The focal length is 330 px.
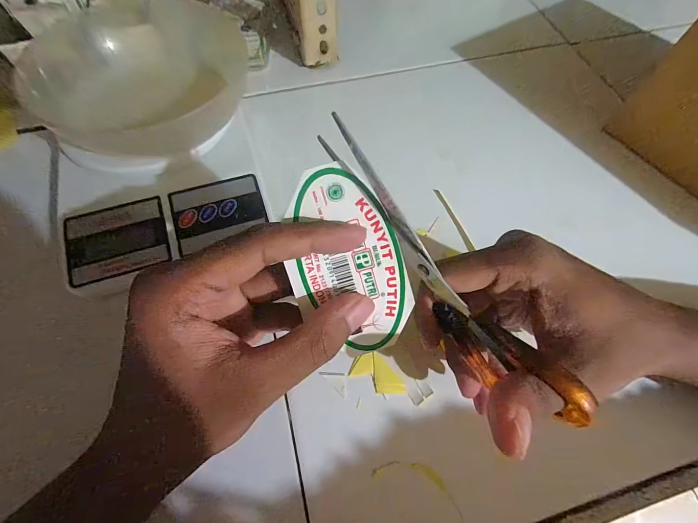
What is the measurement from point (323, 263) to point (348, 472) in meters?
0.136

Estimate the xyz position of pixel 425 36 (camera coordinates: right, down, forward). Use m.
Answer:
(0.113, -0.335, 0.485)

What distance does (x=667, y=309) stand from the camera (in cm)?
16.8

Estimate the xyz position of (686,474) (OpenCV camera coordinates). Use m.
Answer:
(0.202, 0.127, 0.196)

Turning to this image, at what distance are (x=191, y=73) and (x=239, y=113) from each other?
0.268 ft

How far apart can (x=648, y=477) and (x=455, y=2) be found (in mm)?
570

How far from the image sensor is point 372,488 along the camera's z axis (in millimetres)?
194

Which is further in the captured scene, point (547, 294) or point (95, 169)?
point (95, 169)

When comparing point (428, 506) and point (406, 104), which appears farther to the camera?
point (406, 104)

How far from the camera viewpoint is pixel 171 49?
30.5 cm

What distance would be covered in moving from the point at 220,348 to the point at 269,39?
1.211ft

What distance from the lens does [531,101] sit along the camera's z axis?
338mm

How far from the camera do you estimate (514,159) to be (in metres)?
0.440

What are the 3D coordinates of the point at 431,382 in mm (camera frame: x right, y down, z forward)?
(55, 81, 219)

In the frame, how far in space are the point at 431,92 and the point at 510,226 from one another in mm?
218

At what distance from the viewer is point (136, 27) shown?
28.5cm

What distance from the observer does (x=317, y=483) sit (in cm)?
19.4

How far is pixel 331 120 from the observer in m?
0.442

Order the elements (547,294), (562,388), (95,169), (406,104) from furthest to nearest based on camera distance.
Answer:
(406,104) > (95,169) > (547,294) > (562,388)

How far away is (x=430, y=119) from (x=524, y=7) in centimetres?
20.0

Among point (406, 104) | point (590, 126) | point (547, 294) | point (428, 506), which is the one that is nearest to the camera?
point (547, 294)

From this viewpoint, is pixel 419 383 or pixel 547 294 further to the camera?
pixel 419 383

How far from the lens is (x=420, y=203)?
19.68 inches
